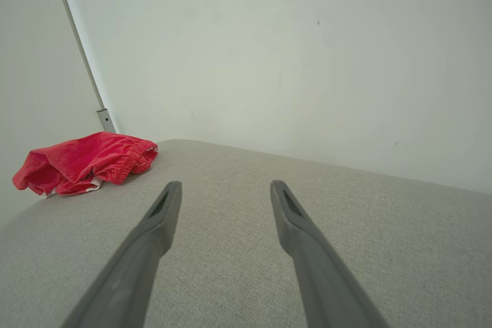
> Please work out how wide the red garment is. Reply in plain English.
It's about 101 millimeters across.
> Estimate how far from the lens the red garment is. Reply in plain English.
409 millimeters from the camera.
